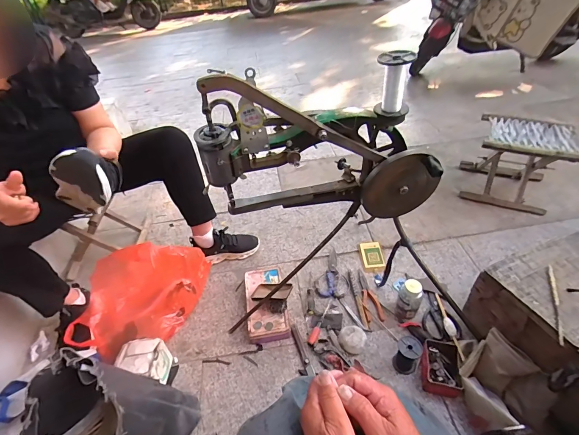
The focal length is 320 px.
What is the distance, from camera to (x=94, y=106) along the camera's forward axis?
836mm

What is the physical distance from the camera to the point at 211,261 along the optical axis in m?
1.083

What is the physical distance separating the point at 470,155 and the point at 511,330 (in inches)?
27.03

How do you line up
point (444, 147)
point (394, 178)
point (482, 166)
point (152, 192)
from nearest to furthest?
point (394, 178)
point (482, 166)
point (444, 147)
point (152, 192)

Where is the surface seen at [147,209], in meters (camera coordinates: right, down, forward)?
(-0.570, -0.031, 1.281)

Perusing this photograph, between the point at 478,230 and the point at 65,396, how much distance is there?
124.4 centimetres

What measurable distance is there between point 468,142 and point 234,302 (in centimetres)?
101.5

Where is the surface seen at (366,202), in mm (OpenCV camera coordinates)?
(159, -31, 669)

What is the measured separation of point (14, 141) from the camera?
736mm

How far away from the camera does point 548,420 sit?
0.652 meters

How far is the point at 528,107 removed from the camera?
120.8 cm

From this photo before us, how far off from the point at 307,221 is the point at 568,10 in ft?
4.431

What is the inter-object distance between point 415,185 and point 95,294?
0.873 m

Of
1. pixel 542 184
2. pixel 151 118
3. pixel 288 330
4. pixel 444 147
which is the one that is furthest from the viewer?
pixel 151 118

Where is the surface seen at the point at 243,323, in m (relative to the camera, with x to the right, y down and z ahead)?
(-0.134, 0.307, 0.929)

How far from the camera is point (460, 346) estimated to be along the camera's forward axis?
809 millimetres

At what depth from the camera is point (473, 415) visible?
691mm

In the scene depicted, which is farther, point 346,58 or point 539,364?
point 346,58

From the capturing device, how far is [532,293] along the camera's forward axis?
26.20 inches

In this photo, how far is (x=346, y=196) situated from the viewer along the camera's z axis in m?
0.656

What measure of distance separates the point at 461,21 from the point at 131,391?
6.490 ft

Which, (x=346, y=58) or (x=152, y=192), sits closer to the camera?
(x=152, y=192)

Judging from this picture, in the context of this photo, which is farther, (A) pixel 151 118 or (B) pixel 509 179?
(A) pixel 151 118
